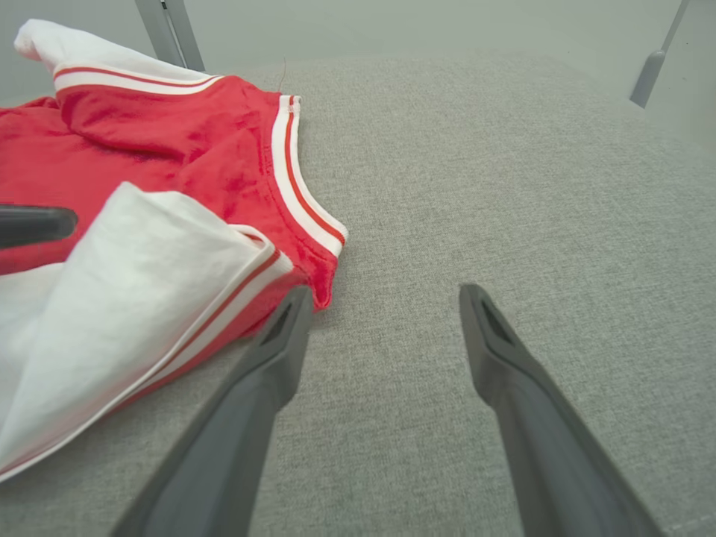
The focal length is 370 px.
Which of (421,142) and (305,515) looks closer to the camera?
(305,515)

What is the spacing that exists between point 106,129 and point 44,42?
0.271 feet

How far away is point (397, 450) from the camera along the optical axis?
0.136 meters

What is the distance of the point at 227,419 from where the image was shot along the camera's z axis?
67 mm

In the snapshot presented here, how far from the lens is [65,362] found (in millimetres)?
119

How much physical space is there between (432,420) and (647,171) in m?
0.225

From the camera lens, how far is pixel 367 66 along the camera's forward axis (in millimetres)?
372

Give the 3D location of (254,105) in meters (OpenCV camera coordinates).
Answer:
(-0.077, -0.121, 0.274)

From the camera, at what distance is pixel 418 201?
215mm

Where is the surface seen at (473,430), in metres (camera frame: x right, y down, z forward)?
(0.044, 0.062, 0.138)

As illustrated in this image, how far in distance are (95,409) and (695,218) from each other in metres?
0.307

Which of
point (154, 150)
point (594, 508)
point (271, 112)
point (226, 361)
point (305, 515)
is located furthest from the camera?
point (271, 112)

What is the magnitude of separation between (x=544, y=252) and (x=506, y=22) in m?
0.715

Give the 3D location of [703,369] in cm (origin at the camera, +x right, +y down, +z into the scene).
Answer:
(14.9, 4.4, 14.8)

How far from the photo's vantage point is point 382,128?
0.890 feet

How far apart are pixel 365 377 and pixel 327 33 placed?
71.2 centimetres

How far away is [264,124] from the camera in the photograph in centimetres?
25.5

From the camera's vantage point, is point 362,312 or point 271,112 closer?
point 362,312

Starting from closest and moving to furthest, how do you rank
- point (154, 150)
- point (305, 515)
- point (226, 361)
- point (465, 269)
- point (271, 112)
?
point (305, 515) < point (226, 361) < point (465, 269) < point (154, 150) < point (271, 112)

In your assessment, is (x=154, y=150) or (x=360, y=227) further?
(x=154, y=150)

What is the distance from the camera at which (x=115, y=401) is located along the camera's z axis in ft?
0.416

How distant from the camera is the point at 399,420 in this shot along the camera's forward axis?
142mm

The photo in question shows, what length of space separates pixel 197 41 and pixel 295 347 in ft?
2.510
